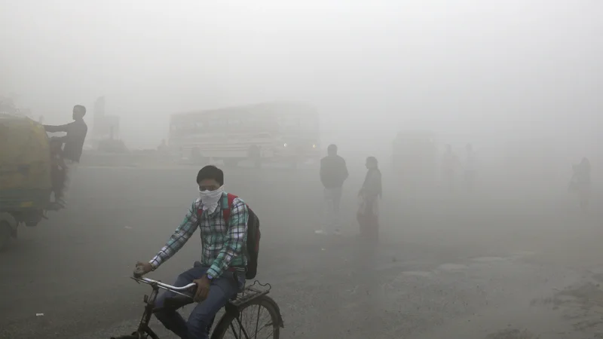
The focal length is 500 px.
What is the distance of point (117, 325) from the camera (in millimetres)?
4742

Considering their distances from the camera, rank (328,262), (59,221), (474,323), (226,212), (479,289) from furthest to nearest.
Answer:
(59,221), (328,262), (479,289), (474,323), (226,212)

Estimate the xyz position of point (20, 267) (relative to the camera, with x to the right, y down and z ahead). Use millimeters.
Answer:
(-3659, 1282, 6492)

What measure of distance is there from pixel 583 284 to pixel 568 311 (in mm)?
1400

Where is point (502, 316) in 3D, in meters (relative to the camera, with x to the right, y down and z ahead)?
(2.14, 1.56, 5.30)

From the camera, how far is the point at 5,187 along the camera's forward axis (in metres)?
6.93

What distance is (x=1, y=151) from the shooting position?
22.7 feet

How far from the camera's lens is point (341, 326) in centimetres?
491

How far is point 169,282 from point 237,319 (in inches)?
128

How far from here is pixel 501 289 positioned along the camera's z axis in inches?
250

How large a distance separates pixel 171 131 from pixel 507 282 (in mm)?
20135

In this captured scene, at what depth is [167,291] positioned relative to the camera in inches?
127

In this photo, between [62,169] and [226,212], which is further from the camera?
[62,169]

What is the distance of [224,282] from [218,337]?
0.37m

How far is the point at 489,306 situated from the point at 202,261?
3.67m

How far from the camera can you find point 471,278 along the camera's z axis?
6.91 meters

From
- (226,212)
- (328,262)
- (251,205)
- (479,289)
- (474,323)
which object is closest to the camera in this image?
(226,212)

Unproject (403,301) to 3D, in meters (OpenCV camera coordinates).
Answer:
(1.18, 1.53, 5.77)

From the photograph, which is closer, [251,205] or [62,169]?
[62,169]

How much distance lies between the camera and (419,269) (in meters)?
7.45

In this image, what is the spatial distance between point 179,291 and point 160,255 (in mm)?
382

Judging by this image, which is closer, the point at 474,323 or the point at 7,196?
the point at 474,323

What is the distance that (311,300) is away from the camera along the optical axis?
18.9ft
